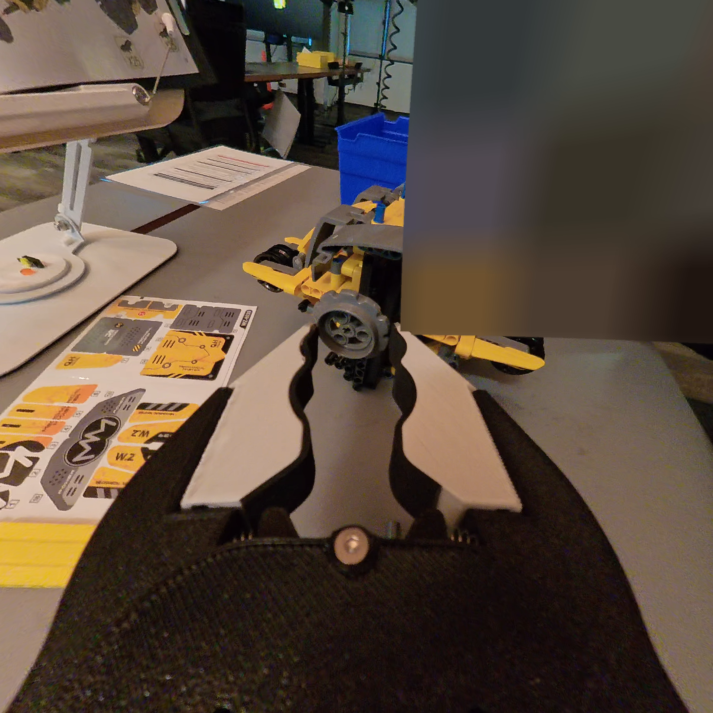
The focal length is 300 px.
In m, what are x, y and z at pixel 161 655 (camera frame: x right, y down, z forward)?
(-0.026, 0.040, 0.040)

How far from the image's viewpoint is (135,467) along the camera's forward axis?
175 mm

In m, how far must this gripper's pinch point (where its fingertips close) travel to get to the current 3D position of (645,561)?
0.207

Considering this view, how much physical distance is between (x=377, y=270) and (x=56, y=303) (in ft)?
0.956

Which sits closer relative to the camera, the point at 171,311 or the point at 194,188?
the point at 171,311

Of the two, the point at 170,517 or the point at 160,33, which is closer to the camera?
the point at 170,517

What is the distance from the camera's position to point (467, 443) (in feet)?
0.249

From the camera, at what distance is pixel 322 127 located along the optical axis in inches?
159.94

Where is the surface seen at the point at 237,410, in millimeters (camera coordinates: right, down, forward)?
(-34, 15, 85)

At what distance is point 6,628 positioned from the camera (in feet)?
0.412

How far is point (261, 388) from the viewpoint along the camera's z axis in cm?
9.4

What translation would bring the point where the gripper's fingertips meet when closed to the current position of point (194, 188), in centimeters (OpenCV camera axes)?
(-26.0, -25.6, 32.7)

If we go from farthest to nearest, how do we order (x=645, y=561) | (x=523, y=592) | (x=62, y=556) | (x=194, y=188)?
(x=194, y=188), (x=645, y=561), (x=62, y=556), (x=523, y=592)

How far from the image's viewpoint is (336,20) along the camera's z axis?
4.682m

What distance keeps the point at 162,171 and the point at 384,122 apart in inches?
15.87

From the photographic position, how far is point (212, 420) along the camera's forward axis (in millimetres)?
82

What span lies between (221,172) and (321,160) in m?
3.138

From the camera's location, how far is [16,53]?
171 mm

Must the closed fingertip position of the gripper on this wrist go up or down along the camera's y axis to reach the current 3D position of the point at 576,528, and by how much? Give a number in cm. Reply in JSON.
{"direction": "down", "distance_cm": 4.8}

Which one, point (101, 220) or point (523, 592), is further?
point (101, 220)

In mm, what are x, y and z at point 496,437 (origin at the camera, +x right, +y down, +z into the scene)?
(36, 21, 78)

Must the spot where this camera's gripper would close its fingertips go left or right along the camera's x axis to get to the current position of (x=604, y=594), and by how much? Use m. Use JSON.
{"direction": "right", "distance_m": 0.041}

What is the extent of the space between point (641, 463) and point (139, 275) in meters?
0.455

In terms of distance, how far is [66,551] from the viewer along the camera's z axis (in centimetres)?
14.0

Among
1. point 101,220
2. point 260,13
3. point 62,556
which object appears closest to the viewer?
point 62,556

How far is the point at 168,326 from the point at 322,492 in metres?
0.196

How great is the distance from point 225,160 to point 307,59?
3.807 m
